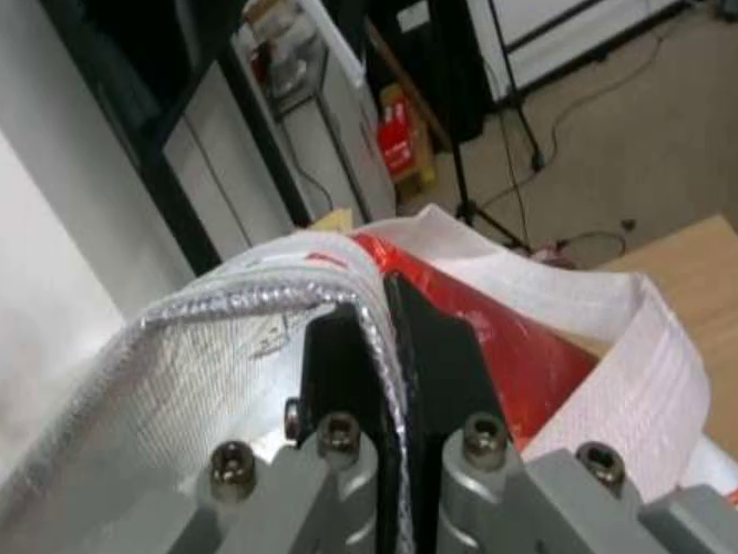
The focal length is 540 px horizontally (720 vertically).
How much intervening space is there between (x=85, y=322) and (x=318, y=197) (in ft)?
3.038

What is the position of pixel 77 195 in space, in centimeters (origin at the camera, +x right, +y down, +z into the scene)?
(-45.7, -9.5, 80.9)

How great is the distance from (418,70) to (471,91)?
0.287m

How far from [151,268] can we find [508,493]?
3.086 feet

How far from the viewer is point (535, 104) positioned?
8.913 ft

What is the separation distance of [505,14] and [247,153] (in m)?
1.721

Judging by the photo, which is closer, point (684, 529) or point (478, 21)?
point (684, 529)

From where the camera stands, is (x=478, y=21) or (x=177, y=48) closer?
(x=177, y=48)

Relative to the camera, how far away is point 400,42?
8.770 ft

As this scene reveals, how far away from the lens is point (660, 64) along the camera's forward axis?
2458 millimetres

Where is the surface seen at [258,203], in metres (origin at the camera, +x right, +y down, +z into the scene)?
(-0.297, -0.146, 1.419)

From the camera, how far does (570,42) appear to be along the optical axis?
106.42 inches

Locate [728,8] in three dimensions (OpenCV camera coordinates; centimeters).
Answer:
(155.7, -87.6, 243.5)

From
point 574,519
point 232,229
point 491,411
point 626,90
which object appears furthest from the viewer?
point 626,90

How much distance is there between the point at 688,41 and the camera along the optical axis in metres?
2.472

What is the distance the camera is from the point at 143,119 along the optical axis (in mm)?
701

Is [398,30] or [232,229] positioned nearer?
[232,229]

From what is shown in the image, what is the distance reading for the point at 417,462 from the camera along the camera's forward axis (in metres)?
0.097

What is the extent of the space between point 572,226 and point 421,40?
1.070 metres

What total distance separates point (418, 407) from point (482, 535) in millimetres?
20

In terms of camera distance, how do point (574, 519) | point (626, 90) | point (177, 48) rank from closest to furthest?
point (574, 519)
point (177, 48)
point (626, 90)

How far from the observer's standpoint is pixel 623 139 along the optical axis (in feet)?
7.363

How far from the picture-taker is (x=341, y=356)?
0.111 meters
